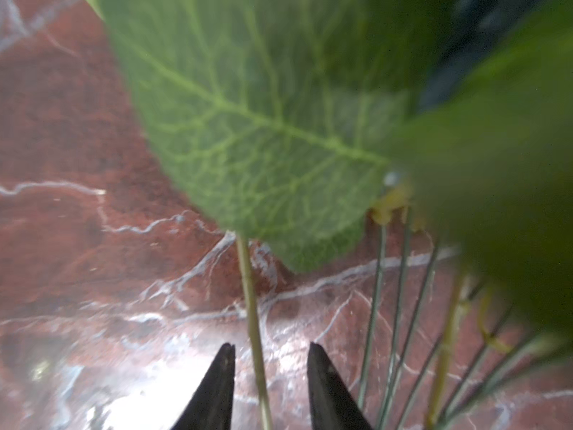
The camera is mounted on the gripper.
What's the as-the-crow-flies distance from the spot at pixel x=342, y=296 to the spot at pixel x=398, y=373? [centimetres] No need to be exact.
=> 5 centimeters.
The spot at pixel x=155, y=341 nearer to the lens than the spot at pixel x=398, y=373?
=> Yes.
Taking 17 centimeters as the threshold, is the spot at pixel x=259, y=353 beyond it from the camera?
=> No.
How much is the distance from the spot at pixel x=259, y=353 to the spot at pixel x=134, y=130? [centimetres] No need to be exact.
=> 10 centimeters.
